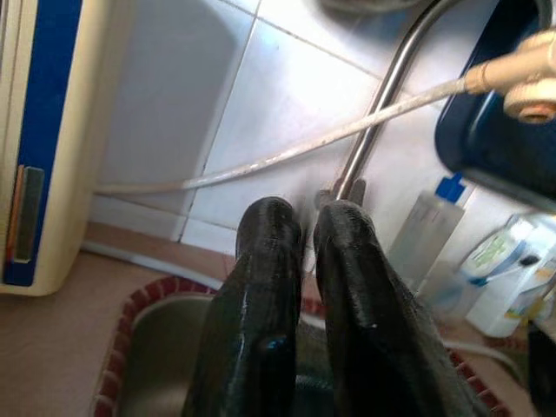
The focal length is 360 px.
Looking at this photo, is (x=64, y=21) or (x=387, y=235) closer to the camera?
(x=64, y=21)

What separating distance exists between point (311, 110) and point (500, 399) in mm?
417

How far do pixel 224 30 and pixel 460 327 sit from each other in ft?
1.728

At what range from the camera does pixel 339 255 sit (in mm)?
71

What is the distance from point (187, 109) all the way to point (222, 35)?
8.8 centimetres

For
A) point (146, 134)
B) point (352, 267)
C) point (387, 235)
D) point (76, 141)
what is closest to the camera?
point (352, 267)

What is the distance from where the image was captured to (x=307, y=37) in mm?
382

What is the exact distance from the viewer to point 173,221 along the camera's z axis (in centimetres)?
43.0

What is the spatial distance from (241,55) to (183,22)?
66mm

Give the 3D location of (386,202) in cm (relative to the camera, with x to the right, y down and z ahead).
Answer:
(15.2, -1.0, 50.6)

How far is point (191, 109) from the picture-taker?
0.388m

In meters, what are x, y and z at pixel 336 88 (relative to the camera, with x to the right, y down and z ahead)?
(0.066, -0.143, 0.410)

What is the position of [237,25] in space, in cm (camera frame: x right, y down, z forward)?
(-4.6, -19.4, 36.5)

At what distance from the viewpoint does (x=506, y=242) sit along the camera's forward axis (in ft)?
1.631

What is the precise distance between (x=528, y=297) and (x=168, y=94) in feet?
1.834

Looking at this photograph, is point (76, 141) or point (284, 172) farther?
point (284, 172)

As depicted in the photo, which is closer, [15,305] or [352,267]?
[352,267]

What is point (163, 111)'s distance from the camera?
38.1 centimetres

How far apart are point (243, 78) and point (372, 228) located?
0.346m

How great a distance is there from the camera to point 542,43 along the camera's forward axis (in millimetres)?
211

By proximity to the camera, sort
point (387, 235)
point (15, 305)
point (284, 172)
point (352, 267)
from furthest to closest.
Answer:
point (387, 235), point (284, 172), point (15, 305), point (352, 267)

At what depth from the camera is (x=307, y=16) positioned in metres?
0.373

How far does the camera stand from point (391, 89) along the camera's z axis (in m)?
0.390
